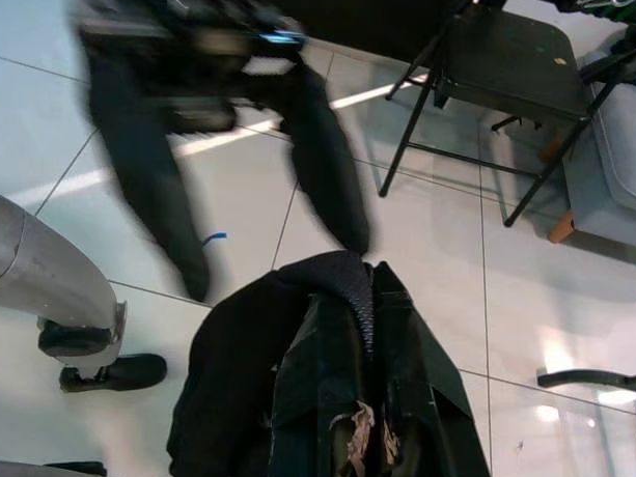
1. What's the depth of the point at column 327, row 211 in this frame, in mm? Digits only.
158
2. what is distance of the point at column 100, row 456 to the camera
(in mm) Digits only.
731
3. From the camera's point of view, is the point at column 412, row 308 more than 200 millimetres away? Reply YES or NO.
NO
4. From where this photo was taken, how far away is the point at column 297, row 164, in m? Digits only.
0.175
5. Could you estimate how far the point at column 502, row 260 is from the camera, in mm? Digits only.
1109
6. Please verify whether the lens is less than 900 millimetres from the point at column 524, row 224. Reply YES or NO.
NO
